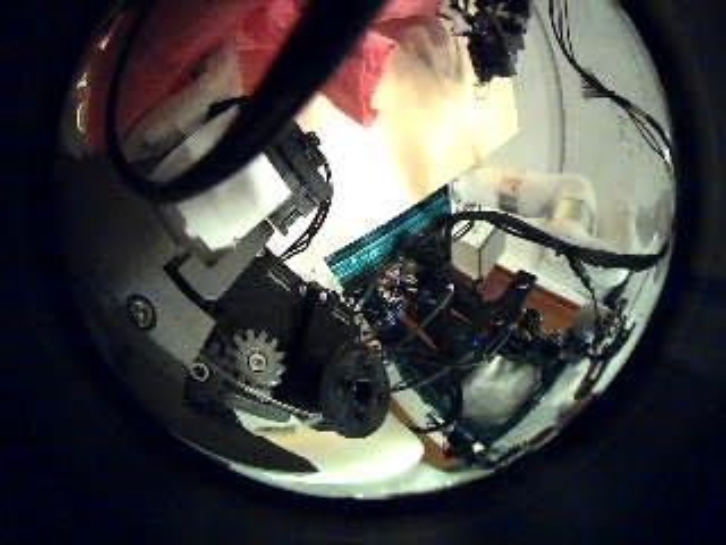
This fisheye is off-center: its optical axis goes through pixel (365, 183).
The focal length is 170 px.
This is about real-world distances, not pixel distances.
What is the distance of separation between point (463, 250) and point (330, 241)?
115.6 cm

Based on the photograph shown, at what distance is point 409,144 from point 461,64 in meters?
0.24

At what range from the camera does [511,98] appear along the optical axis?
0.43 metres

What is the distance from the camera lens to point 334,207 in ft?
0.76

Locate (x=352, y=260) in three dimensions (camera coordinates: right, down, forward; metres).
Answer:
(-0.025, 0.148, 0.318)

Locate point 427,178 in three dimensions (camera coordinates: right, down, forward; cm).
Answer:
(11.1, -1.0, 29.8)

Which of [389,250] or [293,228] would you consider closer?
[293,228]

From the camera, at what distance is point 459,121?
0.31 metres

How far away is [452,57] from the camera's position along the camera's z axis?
0.904 feet

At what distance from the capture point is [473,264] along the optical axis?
3.387 feet

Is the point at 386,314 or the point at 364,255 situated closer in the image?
the point at 364,255

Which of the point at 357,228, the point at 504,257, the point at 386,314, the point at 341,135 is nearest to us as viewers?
the point at 341,135

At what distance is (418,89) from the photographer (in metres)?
0.25

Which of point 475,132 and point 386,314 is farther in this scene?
point 386,314

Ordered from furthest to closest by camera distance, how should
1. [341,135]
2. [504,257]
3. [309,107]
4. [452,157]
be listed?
[504,257]
[452,157]
[341,135]
[309,107]

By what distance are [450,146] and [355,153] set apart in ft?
0.66

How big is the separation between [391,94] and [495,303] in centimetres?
33.6

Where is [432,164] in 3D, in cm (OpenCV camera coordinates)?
(11.9, -3.5, 29.7)

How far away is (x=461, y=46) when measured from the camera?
11.13 inches

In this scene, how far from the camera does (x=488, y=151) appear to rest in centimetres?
38.8

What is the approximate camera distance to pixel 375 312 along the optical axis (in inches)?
18.71

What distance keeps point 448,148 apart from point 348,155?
20.3cm

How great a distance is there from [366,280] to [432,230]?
20.1 cm
